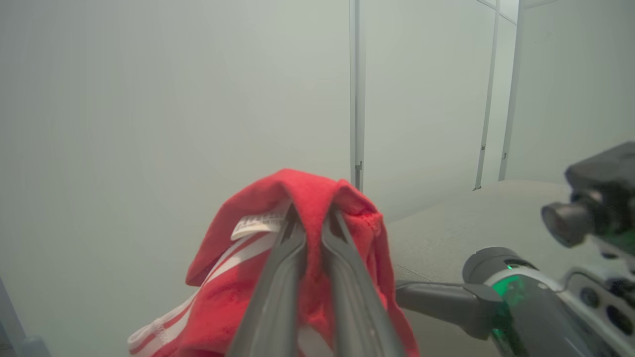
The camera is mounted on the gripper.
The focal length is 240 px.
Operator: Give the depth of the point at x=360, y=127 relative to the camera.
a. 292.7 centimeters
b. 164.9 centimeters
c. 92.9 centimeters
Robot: c
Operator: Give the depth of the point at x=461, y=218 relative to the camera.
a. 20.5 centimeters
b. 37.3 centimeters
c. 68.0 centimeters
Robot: c
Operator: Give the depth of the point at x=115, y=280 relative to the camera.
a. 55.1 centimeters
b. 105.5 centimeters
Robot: a
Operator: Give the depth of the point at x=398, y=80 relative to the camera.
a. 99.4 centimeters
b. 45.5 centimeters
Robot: a
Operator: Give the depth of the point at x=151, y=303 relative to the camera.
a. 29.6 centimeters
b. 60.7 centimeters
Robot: b
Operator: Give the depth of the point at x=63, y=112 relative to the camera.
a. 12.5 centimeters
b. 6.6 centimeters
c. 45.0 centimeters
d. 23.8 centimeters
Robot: c
